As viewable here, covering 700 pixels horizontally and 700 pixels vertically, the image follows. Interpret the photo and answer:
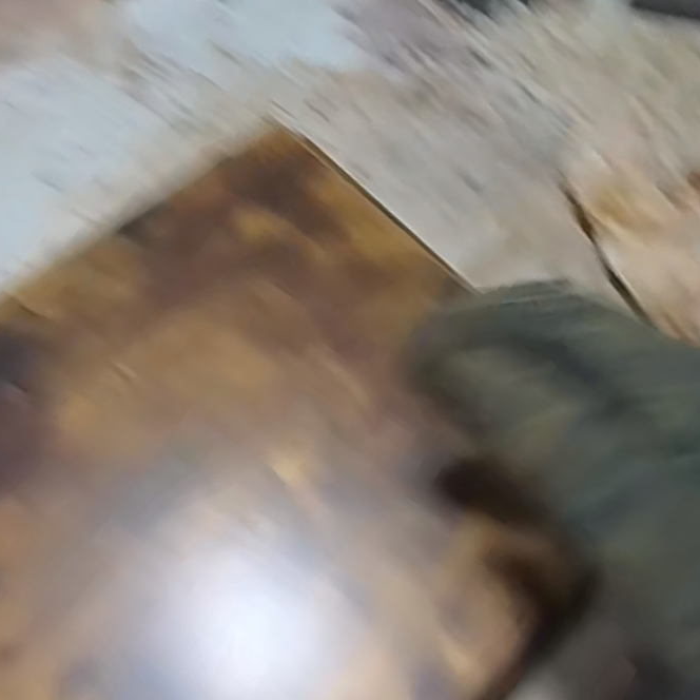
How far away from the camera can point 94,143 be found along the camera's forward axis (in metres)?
0.59

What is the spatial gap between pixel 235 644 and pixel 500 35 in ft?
1.91

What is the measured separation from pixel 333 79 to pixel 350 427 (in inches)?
15.31

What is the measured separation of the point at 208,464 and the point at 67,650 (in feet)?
0.29

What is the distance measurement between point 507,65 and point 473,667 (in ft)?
1.75

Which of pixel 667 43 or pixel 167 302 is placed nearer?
pixel 167 302

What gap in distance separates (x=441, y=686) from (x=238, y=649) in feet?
0.26

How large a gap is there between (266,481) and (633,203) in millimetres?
347

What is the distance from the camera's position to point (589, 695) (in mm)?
426

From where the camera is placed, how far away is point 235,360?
1.170 feet

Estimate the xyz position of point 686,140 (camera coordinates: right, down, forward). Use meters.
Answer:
(0.284, -0.176, 0.625)

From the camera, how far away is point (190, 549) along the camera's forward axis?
12.66 inches

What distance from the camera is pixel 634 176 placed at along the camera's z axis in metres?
0.55

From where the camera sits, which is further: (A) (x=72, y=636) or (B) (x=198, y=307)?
(B) (x=198, y=307)

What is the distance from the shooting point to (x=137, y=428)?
0.34 m

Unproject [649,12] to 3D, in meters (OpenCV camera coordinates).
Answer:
(0.287, -0.323, 0.705)

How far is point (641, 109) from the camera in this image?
0.65m

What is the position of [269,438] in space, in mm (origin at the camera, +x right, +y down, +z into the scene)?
(-36, 39, 342)

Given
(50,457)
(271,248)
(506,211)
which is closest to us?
(50,457)

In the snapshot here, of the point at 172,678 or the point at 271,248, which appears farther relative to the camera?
the point at 271,248

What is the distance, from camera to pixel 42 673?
30.1 cm

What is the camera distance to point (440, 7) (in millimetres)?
694

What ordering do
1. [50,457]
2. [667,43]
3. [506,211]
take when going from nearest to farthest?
[50,457] → [506,211] → [667,43]
